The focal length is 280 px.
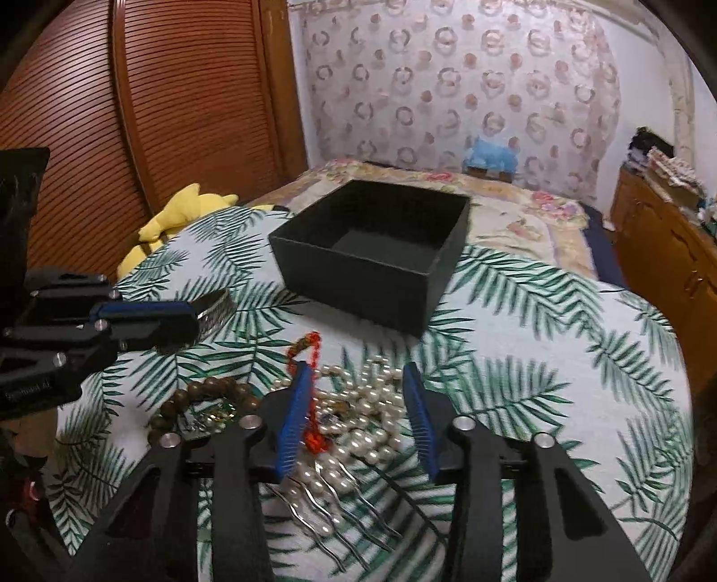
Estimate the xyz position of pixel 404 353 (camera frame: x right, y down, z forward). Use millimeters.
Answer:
(32, 34, 180)

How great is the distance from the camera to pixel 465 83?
50.85 inches

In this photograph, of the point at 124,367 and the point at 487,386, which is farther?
the point at 124,367

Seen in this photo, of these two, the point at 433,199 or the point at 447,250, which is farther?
the point at 433,199

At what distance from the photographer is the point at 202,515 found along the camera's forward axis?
0.10 metres

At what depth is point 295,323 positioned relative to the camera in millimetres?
210

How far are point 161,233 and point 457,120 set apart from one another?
185.1cm

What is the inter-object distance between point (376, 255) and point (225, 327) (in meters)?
0.15

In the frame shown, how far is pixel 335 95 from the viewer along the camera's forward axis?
169.8 centimetres

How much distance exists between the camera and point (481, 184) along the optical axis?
1097mm

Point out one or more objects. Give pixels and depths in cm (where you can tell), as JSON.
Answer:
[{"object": "yellow plush toy", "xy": [179, 215], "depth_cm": 58.4}, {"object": "pearl hair comb", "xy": [332, 497], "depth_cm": 11.4}, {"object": "box", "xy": [372, 251]}, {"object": "red bead bracelet", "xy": [306, 342]}, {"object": "louvred wooden door", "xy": [157, 112], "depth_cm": 58.5}]

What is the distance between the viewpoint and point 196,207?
1.988 ft

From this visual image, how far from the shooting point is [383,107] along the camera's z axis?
1640 millimetres

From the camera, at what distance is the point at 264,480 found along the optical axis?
62mm

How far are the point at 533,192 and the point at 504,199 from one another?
226 mm

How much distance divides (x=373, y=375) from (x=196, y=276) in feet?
0.77

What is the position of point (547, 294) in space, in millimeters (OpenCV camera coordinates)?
(167, -7, 202)

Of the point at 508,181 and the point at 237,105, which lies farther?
the point at 508,181
